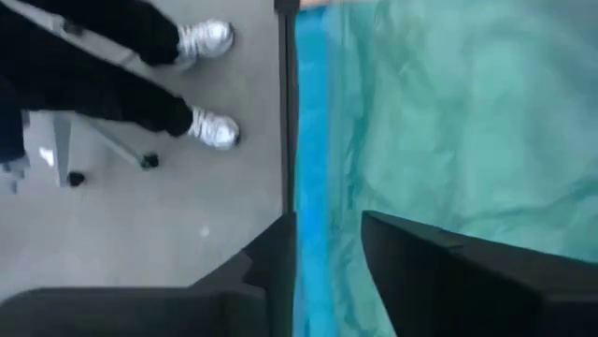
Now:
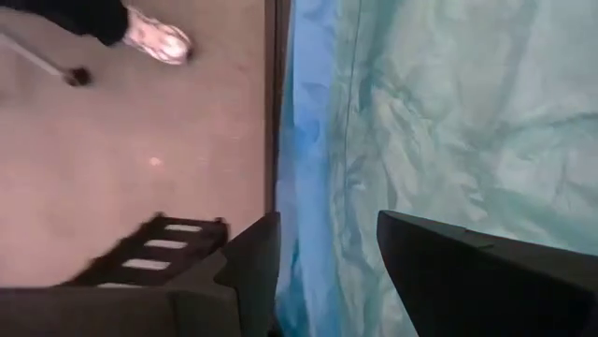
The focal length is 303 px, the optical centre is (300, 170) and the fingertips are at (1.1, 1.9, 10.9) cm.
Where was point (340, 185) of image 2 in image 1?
[338, 264]
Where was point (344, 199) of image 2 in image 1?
[342, 275]
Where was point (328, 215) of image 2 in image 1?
[330, 287]
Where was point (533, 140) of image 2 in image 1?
[483, 227]
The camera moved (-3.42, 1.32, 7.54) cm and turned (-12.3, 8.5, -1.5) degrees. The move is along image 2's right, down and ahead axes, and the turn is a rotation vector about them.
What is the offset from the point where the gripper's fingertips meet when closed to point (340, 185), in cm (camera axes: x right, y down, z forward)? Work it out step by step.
Match in image 1: (338, 264)
Lens distortion: small
With the camera's turn undone = (338, 264) rotated by (12.3, -8.5, 1.5) degrees = (291, 196)
Shift in x = 291 - 340 = -49 px
Pixels from centre = 291 - 300 = -9 px
Depth = (focal length · move right - pixels from centre · move ahead) / shift = (303 · (-3.42) - (-9) · 7.54) / (-49) = (-1036.26 - (-67.86)) / (-49) = -968.4 / (-49) = 19.8 cm
Right of the camera = (x - centre x) · depth / focal length = (340 - 300) · 19.8 / 303 = 2.6 cm
Down from the camera = (y - centre y) · depth / focal length = (185 - 170) · 19.8 / 303 = 1.0 cm
From the fingertips = (right, down, depth) - fingertips = (2.6, 1.0, 19.8) - (1.1, 1.9, 10.9) = (1.5, -0.9, 8.9) cm
If I closed now, would that point be between the fingertips? no
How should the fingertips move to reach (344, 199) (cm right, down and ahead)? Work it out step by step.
Match in image 1: (342, 275)
Lens distortion: small
With the camera's turn undone = (342, 275) rotated by (12.3, -8.5, 1.5) degrees = (294, 206)
Shift in x = 294 - 344 = -50 px
Pixels from centre = 294 - 300 = -6 px
Depth = (focal length · move right - pixels from centre · move ahead) / shift = (303 · (-3.42) - (-6) · 7.54) / (-50) = (-1036.26 - (-45.24)) / (-50) = -991.02 / (-50) = 19.8 cm
Right of the camera = (x - centre x) · depth / focal length = (344 - 300) · 19.8 / 303 = 2.9 cm
Down from the camera = (y - centre y) · depth / focal length = (199 - 170) · 19.8 / 303 = 1.9 cm
From the fingertips = (right, down, depth) - fingertips = (2.9, 1.9, 19.8) - (1.1, 1.9, 10.9) = (1.8, 0.0, 8.9) cm
If I closed now, would that point be between the fingertips? no
